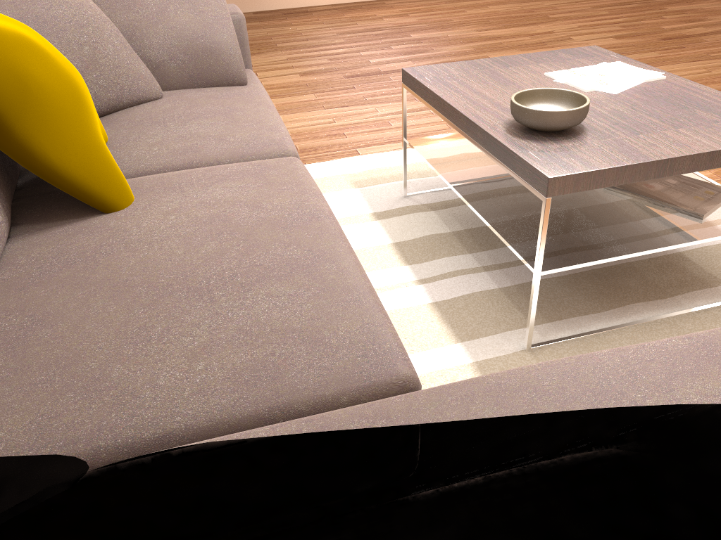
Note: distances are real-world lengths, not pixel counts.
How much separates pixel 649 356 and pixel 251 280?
69 centimetres

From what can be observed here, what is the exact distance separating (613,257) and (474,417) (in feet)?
3.50

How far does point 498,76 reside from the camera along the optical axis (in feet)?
7.51

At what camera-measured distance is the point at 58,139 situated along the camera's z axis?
1363 millimetres

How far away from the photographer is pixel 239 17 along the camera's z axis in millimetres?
2516

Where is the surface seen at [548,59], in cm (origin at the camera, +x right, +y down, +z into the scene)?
(74, -83, 246)

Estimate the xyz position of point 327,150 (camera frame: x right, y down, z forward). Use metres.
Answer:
(-0.17, -0.62, 3.24)

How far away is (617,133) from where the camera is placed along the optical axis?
1.76m

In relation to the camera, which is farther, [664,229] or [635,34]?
[635,34]

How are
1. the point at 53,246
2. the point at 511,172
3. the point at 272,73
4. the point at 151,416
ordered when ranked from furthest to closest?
the point at 272,73, the point at 511,172, the point at 53,246, the point at 151,416

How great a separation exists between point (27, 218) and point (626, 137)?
5.13ft

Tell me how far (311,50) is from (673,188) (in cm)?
368

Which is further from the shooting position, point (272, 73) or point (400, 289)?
point (272, 73)

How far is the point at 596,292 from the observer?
2063mm

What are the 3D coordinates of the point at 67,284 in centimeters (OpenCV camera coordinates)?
(-56, 3, 118)

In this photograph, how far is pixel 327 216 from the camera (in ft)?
4.67

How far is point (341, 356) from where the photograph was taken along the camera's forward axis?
3.29 feet

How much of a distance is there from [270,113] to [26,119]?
2.90ft

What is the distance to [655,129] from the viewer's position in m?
1.77

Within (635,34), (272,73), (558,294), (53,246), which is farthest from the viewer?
(635,34)

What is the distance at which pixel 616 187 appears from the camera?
82.3 inches

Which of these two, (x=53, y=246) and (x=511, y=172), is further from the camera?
(x=511, y=172)

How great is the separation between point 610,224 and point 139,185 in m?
1.37
